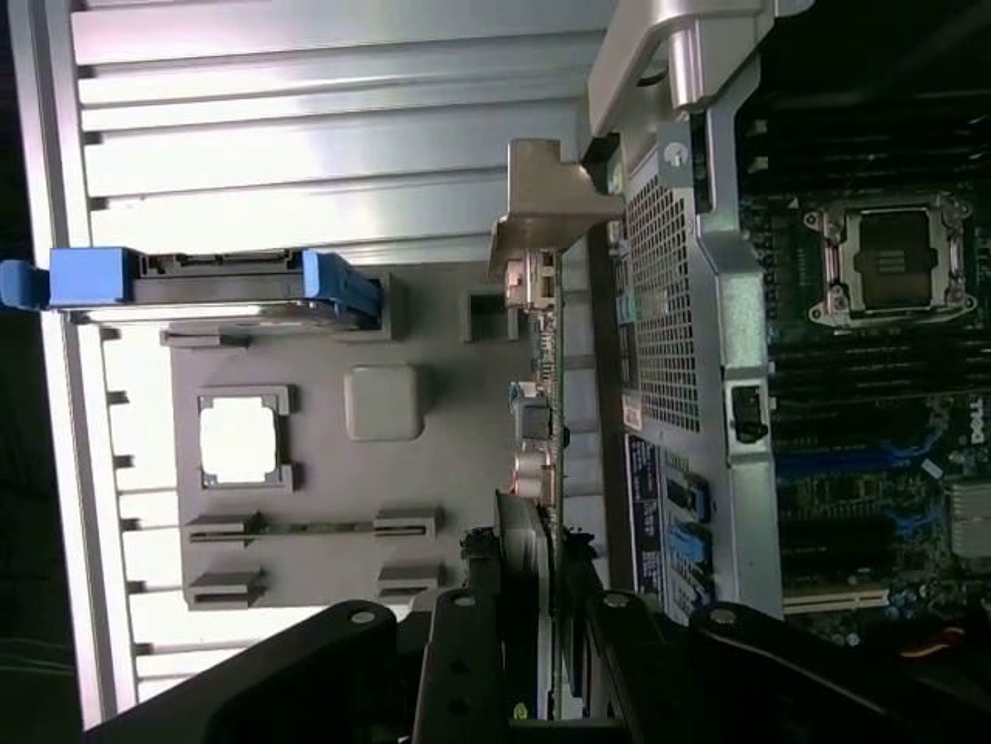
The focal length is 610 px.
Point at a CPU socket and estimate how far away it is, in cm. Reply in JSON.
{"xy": [892, 251], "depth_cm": 35.5}
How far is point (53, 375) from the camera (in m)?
0.374
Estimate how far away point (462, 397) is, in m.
0.372
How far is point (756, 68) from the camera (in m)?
0.222
